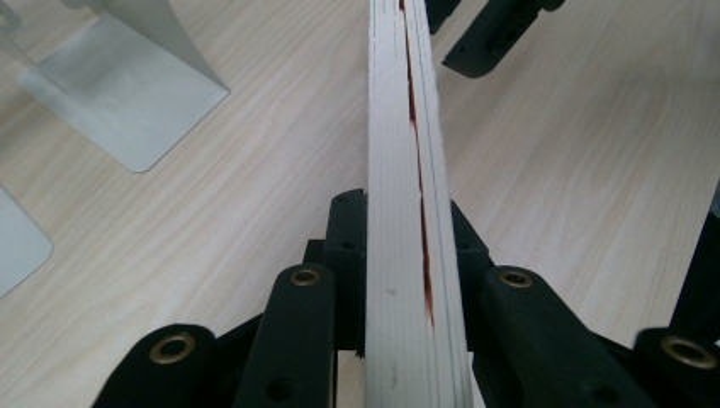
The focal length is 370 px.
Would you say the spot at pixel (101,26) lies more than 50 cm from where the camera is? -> Nope.
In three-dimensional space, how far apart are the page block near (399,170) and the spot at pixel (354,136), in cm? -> 16.4
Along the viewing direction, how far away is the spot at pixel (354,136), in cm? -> 24.7
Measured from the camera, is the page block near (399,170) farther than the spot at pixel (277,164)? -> Nope.
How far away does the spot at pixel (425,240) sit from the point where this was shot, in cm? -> 7.9
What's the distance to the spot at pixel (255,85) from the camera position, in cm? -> 26.3
